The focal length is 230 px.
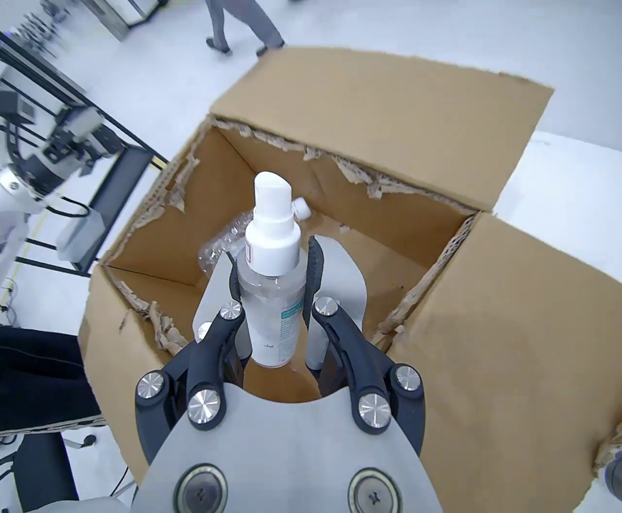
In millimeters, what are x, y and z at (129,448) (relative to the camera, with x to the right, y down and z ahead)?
(-149, 174, 201)

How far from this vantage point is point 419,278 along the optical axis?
0.285 metres

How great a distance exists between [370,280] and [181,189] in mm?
275

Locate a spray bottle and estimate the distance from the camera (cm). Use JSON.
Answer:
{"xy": [271, 242], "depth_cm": 10.3}

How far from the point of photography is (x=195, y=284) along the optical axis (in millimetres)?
404

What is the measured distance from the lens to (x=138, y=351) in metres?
0.213

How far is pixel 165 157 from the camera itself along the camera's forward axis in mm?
1791

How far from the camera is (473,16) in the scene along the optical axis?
3.629ft

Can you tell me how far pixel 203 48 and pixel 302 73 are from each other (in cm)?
274.0

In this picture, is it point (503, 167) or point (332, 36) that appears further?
point (332, 36)

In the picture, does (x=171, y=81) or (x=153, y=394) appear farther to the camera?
(x=171, y=81)

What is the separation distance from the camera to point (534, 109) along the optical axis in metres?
0.148

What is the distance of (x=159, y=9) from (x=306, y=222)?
4.739 m

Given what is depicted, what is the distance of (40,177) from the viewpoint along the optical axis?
323mm

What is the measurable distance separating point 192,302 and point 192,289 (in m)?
0.053

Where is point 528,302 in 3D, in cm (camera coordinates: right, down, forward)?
(13.2, 2.8, 12.4)

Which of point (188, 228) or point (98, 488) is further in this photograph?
point (98, 488)

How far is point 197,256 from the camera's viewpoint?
37.8cm
